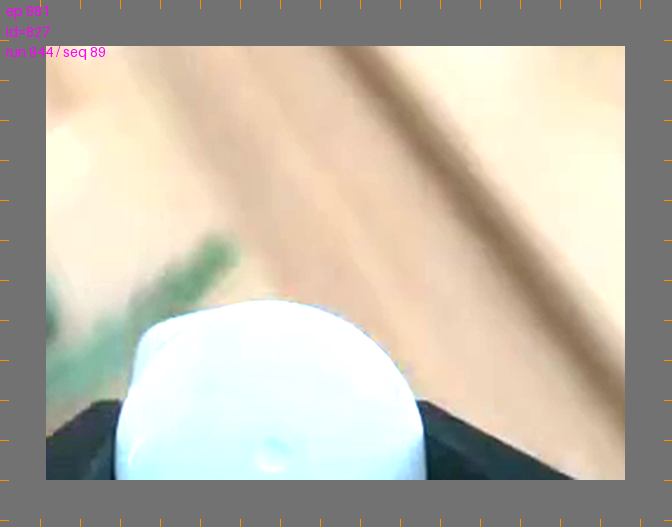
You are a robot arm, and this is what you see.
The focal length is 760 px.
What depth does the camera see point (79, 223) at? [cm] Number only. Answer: 30.0
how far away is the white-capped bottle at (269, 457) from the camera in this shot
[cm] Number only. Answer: 9.2
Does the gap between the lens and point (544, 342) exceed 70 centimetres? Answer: No
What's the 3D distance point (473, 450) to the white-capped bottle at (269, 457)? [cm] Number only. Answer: 2.4
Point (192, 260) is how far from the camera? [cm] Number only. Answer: 30.0
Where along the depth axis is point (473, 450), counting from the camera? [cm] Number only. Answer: 9.1
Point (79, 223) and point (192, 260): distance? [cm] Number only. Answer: 4.9
